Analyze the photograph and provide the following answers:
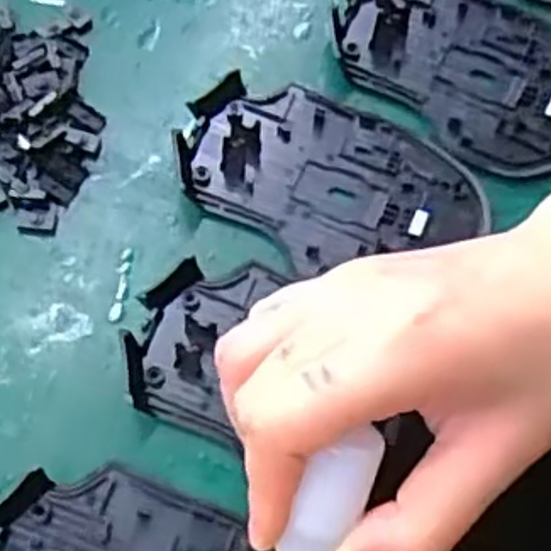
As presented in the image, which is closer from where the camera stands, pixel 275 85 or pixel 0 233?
pixel 0 233

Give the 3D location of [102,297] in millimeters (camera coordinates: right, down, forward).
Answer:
(-62, 8, 336)

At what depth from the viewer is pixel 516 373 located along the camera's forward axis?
25.5 cm

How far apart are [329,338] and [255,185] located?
0.114 metres

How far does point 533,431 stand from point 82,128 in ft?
0.655

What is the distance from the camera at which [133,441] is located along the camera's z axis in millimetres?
312

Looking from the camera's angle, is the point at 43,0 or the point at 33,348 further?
the point at 43,0

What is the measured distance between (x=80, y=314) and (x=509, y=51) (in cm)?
20.1

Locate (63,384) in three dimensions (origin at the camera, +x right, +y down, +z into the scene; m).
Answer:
(-0.073, 0.037, 0.322)

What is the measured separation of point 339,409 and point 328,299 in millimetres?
39

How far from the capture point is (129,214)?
0.348 m

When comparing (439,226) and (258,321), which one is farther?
(439,226)

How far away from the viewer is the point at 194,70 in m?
0.375

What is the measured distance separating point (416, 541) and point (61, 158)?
0.190m

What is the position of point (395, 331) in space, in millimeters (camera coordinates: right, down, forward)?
(31, 14, 244)

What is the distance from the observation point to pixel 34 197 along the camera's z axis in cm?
34.2

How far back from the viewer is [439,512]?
0.258 metres

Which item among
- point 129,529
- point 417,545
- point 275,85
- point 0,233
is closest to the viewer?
point 417,545

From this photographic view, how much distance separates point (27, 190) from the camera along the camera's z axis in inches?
13.48

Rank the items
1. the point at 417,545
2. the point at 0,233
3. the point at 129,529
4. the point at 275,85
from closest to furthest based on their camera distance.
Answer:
the point at 417,545 < the point at 129,529 < the point at 0,233 < the point at 275,85

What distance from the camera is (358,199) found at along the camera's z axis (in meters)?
0.355

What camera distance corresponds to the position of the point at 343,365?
246 millimetres

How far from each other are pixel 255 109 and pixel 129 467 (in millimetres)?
145
